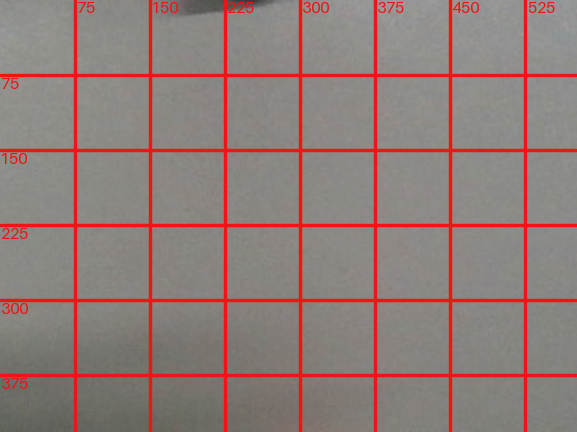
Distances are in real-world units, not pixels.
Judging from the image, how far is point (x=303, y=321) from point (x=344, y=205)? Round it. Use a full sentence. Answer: Point (x=303, y=321) and point (x=344, y=205) sit about 9 cm from each other.
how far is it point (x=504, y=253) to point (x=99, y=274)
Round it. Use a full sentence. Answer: The distance separating point (x=504, y=253) and point (x=99, y=274) is roughly 30 cm.
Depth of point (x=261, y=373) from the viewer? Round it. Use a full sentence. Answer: The camera sees point (x=261, y=373) at a depth of 56 cm.
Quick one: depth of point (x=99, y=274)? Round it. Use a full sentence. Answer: As far as I can tell, point (x=99, y=274) is 55 cm from the camera.
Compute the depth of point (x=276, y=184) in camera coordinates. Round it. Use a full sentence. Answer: Relative to the camera, point (x=276, y=184) sits at a depth of 54 cm.
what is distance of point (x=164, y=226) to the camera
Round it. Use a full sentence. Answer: Point (x=164, y=226) has a depth from the camera of 54 cm.
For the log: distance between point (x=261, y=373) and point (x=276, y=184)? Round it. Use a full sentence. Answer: The straight-line distance between point (x=261, y=373) and point (x=276, y=184) is 14 cm.
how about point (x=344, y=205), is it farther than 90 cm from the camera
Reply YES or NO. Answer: NO
